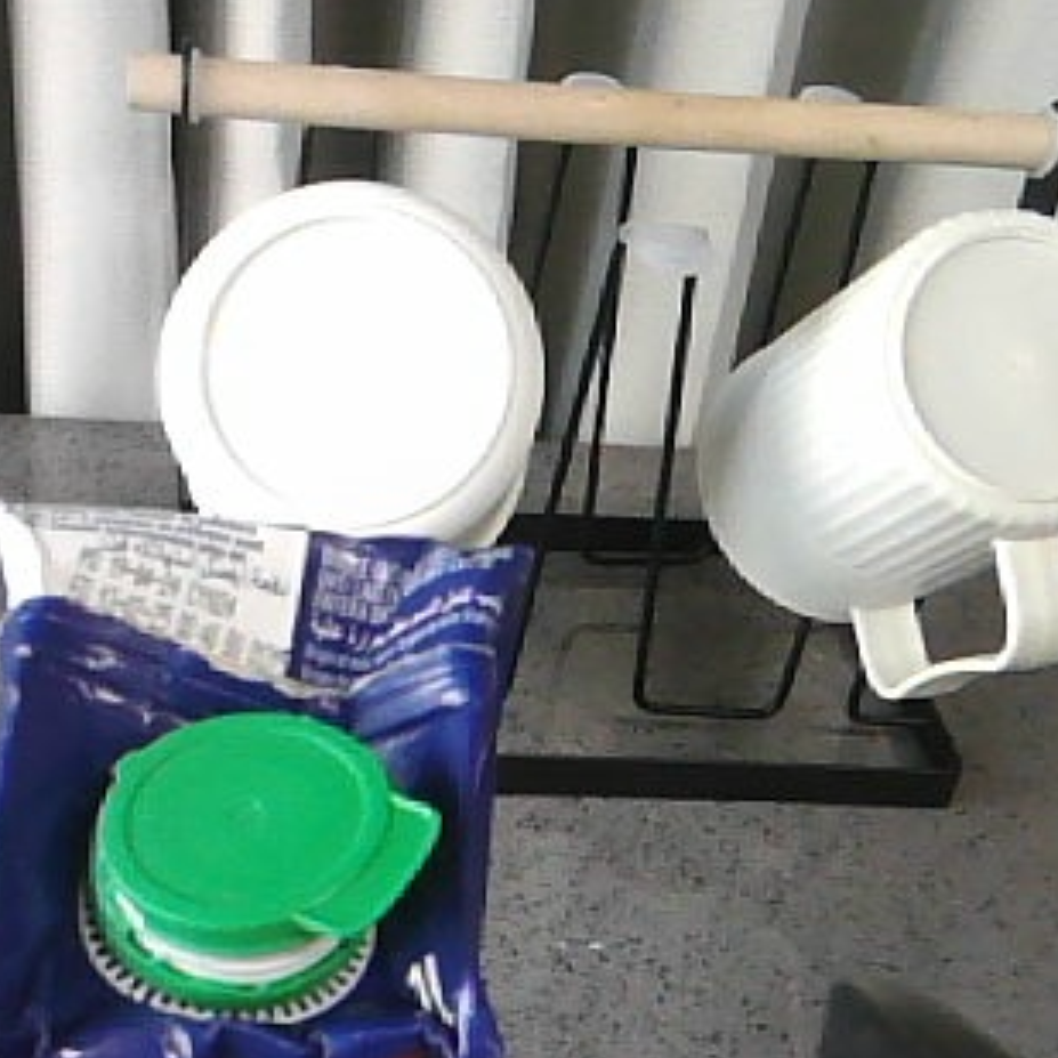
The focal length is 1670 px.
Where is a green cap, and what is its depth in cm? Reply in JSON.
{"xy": [258, 844], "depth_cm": 16.7}
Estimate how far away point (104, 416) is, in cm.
60.5
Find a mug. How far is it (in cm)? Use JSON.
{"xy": [974, 398], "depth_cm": 37.2}
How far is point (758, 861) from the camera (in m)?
0.453
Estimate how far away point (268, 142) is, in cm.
51.2
